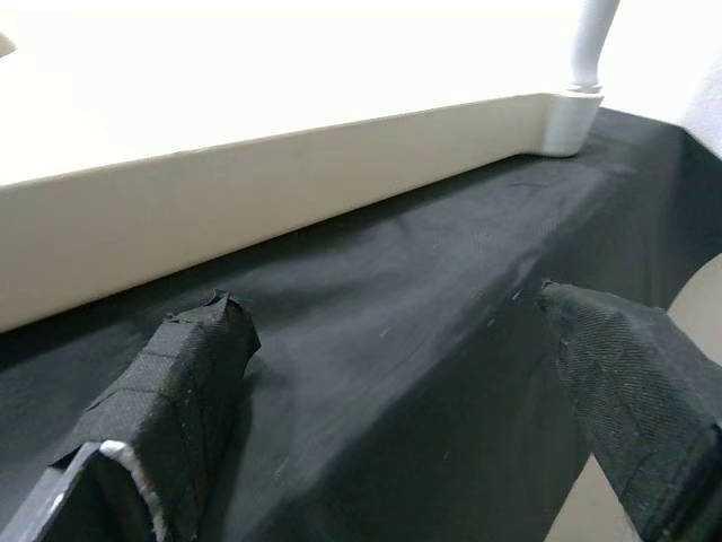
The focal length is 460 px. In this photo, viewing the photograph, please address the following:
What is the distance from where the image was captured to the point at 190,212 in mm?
122

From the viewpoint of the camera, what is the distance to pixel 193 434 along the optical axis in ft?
0.242

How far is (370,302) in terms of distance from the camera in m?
0.139

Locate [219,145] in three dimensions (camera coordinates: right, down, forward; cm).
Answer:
(-4.0, -3.5, 12.2)

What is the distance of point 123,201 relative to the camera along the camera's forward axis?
0.108m

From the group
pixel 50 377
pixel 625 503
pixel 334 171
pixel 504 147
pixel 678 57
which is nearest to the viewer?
pixel 625 503

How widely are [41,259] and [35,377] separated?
2.6 centimetres

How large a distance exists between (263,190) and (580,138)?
0.215 metres

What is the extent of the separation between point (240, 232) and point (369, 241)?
0.159ft

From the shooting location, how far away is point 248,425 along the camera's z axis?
95 mm

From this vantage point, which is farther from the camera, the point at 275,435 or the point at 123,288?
the point at 123,288

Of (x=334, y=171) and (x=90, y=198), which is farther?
(x=334, y=171)

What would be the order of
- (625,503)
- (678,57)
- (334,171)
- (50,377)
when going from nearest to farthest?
1. (625,503)
2. (50,377)
3. (334,171)
4. (678,57)

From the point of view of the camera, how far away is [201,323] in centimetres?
8.1

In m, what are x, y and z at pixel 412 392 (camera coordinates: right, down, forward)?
(0.010, 0.028, 0.112)

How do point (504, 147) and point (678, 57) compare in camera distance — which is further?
point (678, 57)

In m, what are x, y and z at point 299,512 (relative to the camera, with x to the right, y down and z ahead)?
(-0.013, 0.042, 0.084)

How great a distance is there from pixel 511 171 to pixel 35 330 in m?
0.226

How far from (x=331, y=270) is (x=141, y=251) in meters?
0.056

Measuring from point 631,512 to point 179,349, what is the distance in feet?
0.243

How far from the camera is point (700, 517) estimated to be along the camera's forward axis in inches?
2.52

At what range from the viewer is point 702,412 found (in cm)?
6.1

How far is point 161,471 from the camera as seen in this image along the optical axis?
0.212 ft
